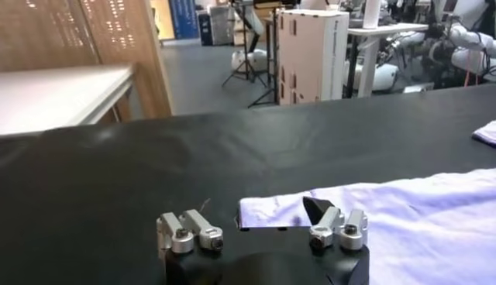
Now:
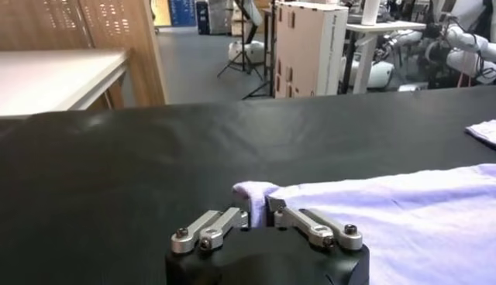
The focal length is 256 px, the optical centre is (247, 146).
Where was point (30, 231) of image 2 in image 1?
[46, 244]
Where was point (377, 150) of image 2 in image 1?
[384, 153]
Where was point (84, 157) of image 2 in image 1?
[95, 170]
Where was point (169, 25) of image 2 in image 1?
[173, 38]
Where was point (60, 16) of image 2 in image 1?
[69, 35]
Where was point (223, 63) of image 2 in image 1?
[227, 72]
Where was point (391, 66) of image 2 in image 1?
[395, 68]
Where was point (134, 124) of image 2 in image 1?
[142, 136]
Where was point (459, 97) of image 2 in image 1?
[466, 97]
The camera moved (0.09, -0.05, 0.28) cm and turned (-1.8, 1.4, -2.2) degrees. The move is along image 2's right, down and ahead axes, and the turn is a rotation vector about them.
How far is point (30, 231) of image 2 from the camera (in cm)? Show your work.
Match in image 1: (46, 244)
Lens distortion: small
Corrected for the turn = (46, 244) rotated by (1.8, -1.4, 2.2) degrees = (34, 229)
Parallax in x = 34 − 30 = 4 px, too small to triangulate
Depth ≈ 22.8 cm
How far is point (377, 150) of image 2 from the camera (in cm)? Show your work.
Match in image 1: (384, 153)
Lens distortion: small
Corrected for the turn = (384, 153) rotated by (1.8, -1.4, 2.2) degrees = (376, 150)
Parallax in x = 376 − 377 = -1 px, too small to triangulate
Depth ≈ 32.8 cm
